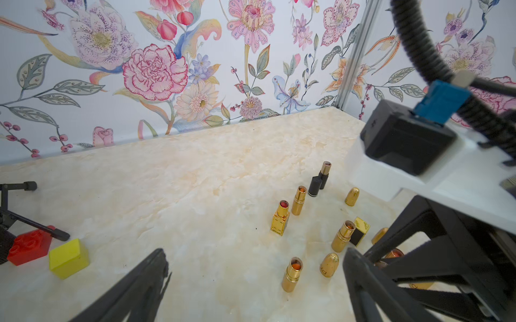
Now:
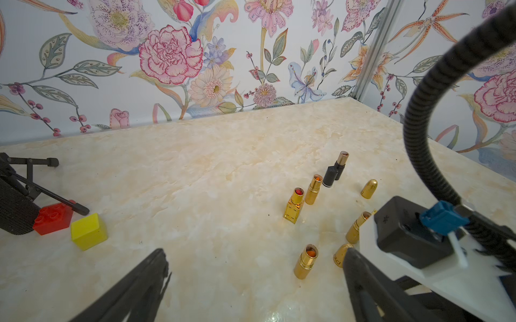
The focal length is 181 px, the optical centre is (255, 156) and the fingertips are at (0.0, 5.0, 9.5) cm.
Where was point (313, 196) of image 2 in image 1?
[299, 206]
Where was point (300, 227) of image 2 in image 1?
[287, 239]
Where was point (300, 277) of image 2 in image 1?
[287, 290]
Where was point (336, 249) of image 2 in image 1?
[322, 259]
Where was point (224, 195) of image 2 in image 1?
[212, 211]
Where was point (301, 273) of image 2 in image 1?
[288, 286]
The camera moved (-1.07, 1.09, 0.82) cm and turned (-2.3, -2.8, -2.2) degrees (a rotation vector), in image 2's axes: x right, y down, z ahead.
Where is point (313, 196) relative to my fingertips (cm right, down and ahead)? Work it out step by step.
In image 1: (299, 206)
Lens distortion: small
Corrected for the turn = (299, 206) rotated by (2.3, 2.8, 2.2) degrees = (306, 201)
Disparity in x = 306 - 313 = -7 px, too small to triangulate
Depth by eye ≈ 33.4 cm
Right of the camera ≈ 10.7 cm
Down from the camera ≈ 6.8 cm
From the fingertips = (right, down, depth) - fingertips = (10.7, 6.8, 33.4) - (0.0, 5.0, 9.5) = (10.7, 1.8, 23.9) cm
Would closing now pinch that exact spot? no
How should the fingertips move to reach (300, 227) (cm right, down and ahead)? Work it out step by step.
In image 1: (287, 239)
Lens distortion: small
Corrected for the turn = (287, 239) rotated by (2.3, 2.8, 2.2) degrees = (292, 232)
Disparity in x = 292 - 300 = -8 px, too small to triangulate
Depth by eye ≈ 30.9 cm
Right of the camera ≈ 7.6 cm
Down from the camera ≈ 11.4 cm
From the fingertips = (right, down, depth) - fingertips = (7.6, 11.4, 30.9) - (0.0, 5.0, 9.5) = (7.6, 6.4, 21.4) cm
Would closing now pinch that exact spot? no
